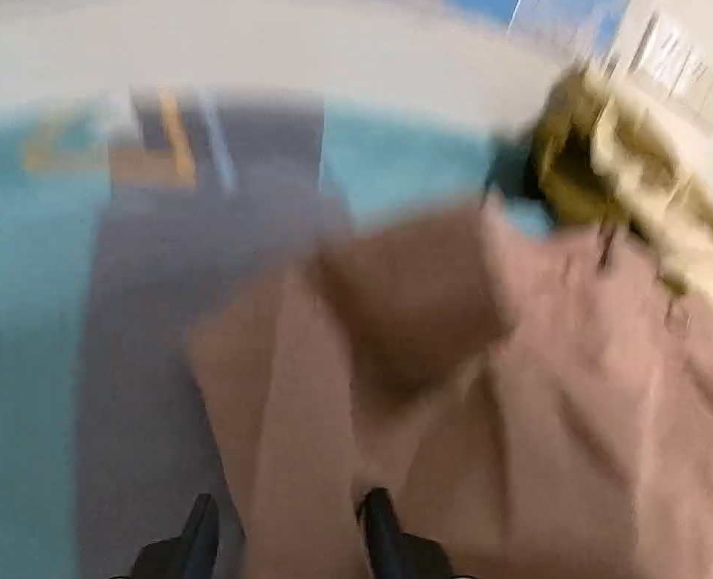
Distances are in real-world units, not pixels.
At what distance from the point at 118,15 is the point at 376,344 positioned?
292 millimetres

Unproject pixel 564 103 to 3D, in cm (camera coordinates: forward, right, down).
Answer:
(41.3, 21.6, -20.1)

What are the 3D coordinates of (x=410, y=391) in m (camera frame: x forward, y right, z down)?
(0.167, 0.020, 0.037)

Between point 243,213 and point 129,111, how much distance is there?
126 mm

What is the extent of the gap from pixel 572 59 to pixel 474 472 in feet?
1.41

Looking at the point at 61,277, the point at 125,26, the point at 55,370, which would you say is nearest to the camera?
the point at 55,370

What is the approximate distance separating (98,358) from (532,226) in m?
0.34

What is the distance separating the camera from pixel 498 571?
125mm

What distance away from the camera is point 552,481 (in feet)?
0.49

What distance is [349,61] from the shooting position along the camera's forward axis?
34.1 centimetres

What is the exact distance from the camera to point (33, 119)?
0.860 feet

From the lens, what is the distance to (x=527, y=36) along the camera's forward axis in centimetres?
36.3

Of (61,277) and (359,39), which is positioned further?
(359,39)

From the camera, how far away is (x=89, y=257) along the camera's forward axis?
224 mm

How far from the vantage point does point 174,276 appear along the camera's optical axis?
22.9 cm

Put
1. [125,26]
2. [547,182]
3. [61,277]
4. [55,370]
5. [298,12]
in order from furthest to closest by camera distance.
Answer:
1. [547,182]
2. [298,12]
3. [125,26]
4. [61,277]
5. [55,370]

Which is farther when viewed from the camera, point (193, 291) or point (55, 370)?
point (193, 291)

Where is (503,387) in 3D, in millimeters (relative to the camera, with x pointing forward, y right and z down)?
(179, 62, 38)

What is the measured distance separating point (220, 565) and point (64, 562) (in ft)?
0.19

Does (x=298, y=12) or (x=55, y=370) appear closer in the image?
(x=55, y=370)

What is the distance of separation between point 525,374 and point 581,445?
0.04m

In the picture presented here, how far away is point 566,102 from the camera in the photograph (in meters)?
0.41

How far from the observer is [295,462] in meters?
0.12
